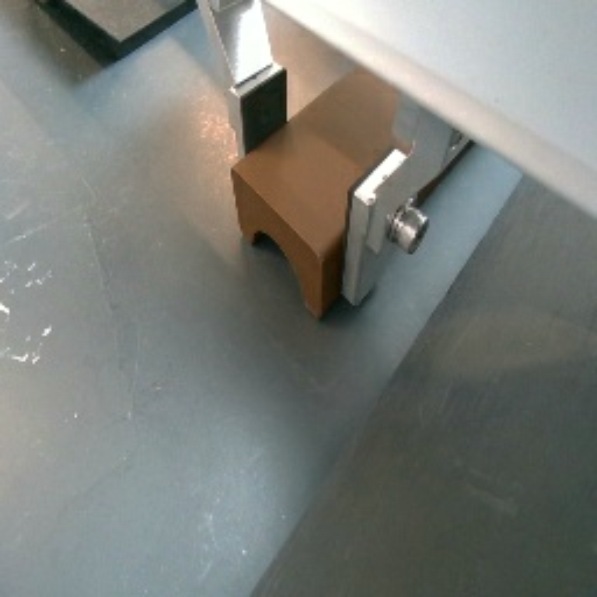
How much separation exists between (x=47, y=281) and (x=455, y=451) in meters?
0.157

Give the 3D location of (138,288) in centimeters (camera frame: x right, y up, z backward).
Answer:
(-6.2, 0.3, -14.7)

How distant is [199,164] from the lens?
0.576 ft

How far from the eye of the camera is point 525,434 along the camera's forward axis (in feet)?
0.257

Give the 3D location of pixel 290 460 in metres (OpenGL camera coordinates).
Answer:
(0.000, -0.040, -0.119)

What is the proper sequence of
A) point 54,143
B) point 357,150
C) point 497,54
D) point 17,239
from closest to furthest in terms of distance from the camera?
1. point 497,54
2. point 357,150
3. point 17,239
4. point 54,143

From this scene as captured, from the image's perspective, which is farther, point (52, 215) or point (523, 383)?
point (52, 215)

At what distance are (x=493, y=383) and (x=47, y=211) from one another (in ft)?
0.605

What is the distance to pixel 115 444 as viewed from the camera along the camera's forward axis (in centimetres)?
12.2

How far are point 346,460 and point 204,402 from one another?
5.1 cm

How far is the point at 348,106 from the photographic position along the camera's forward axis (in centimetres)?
15.1

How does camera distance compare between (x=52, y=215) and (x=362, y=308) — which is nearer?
(x=362, y=308)

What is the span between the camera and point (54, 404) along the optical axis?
0.128 metres

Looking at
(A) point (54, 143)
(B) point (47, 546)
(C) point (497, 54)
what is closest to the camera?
(C) point (497, 54)

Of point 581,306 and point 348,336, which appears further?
point 348,336

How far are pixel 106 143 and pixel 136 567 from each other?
0.149 m

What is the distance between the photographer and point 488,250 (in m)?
0.137

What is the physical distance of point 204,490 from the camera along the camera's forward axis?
0.379 feet

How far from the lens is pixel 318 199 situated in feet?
0.419

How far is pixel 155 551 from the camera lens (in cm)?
10.9

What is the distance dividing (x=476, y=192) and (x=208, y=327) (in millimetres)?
129

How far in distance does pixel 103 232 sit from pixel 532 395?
163 mm

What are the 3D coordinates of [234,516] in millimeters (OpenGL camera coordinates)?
(-18, -51, -112)
